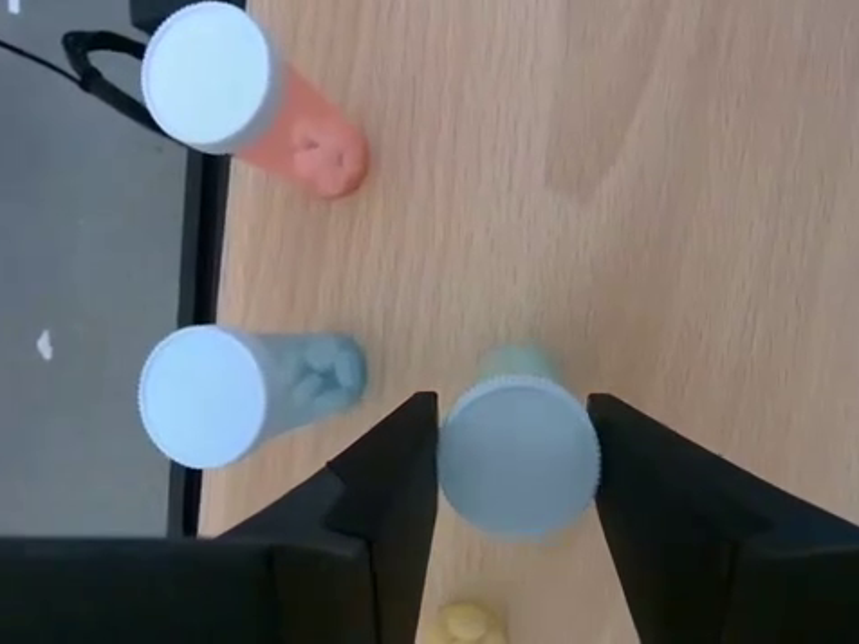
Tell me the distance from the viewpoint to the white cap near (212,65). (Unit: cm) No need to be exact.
About 11 cm.
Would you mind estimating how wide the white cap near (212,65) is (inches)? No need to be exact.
About 1 in.
